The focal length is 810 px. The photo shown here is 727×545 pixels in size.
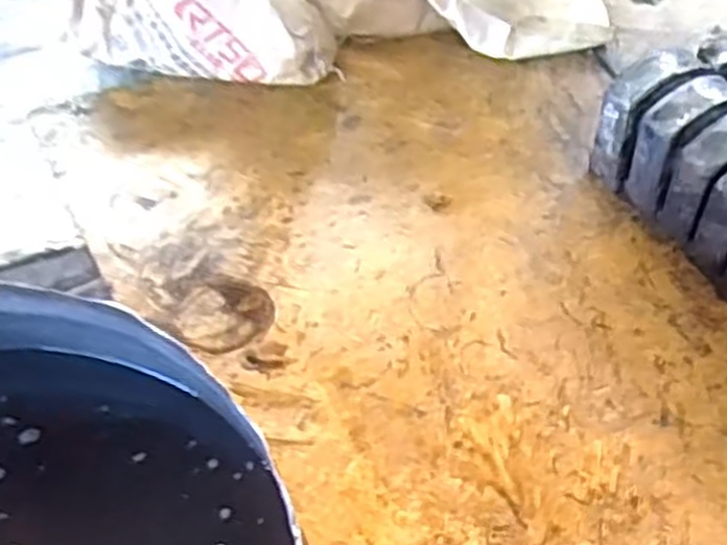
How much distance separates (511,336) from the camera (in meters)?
1.104

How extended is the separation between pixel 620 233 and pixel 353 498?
570 mm

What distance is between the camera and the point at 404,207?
4.110 feet

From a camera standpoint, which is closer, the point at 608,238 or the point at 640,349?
the point at 640,349

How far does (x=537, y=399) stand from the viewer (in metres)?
1.036

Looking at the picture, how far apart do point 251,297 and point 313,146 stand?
30.0cm

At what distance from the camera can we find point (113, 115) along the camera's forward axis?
4.669 ft

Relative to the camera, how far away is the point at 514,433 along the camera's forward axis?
1.007 meters

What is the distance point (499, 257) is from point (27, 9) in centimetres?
98.4

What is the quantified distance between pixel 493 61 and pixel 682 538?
89.5 cm

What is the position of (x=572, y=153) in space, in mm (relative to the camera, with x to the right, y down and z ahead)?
(346, -187, 1310)

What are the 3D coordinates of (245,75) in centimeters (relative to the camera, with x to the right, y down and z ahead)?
(-17.2, -30.5, 143.8)

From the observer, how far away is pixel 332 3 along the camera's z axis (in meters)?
1.468

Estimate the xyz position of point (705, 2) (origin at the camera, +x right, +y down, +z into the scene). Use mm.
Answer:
(662, -511, 1550)

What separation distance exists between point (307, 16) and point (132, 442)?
85.4cm

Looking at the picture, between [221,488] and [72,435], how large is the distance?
0.475 feet

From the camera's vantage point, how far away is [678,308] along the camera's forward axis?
1.110 metres

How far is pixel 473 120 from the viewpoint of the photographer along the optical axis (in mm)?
1367

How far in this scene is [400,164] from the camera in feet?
4.291
